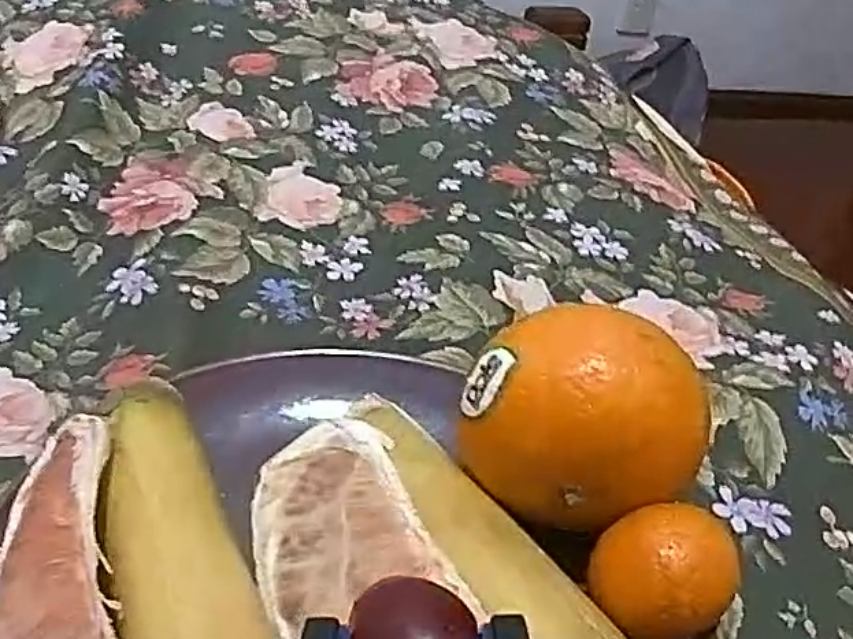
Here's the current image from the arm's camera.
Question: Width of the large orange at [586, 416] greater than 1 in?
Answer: yes

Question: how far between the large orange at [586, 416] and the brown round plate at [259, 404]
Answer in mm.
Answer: 104 mm

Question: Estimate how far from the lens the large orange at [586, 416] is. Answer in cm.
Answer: 18.8 cm

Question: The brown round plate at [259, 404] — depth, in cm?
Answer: 24.7 cm

